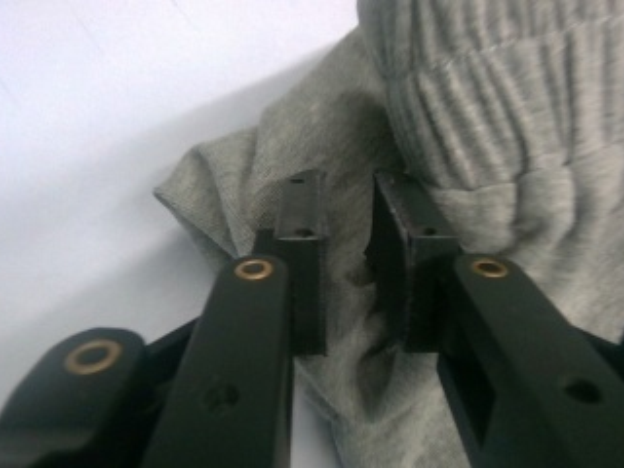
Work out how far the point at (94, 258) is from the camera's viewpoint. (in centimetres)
11.6
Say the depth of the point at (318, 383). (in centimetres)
9.8
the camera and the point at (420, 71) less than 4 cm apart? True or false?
false
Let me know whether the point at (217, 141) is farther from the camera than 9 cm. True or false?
true
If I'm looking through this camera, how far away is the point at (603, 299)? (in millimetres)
138
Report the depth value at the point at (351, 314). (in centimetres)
10.2
